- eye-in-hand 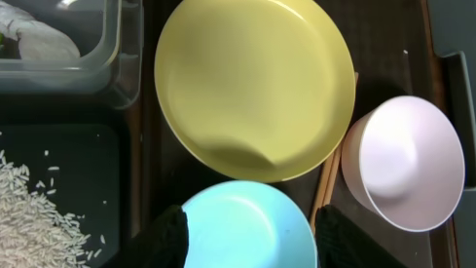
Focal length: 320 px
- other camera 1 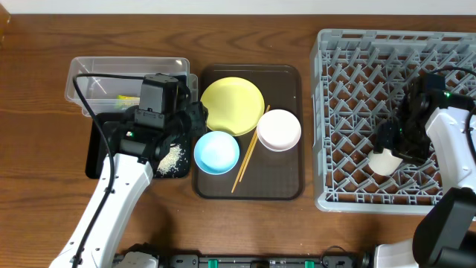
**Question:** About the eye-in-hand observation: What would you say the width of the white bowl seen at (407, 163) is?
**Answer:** Just about 4.7 in.

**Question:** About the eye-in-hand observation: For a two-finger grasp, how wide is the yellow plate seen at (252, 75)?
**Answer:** Somewhere near 7.3 in.

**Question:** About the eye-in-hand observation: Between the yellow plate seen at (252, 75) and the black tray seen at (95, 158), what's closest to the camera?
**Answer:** Going with the black tray.

